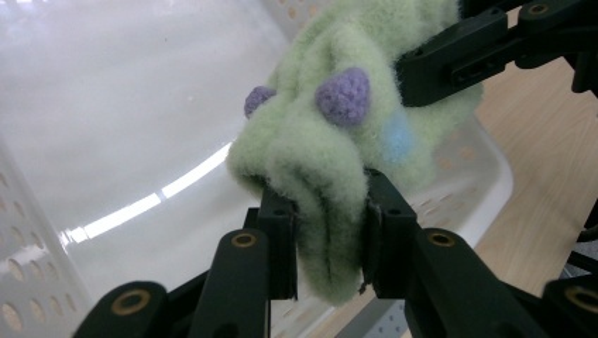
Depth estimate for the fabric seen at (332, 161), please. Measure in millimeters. 79 mm.
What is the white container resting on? The white container is resting on a surface with a light wood-like finish.
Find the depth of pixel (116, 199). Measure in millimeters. 162 mm.
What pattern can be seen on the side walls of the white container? The side walls of the white container have a pattern of small holes.
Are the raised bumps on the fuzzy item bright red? No, the raised bumps on the fuzzy item are purple.
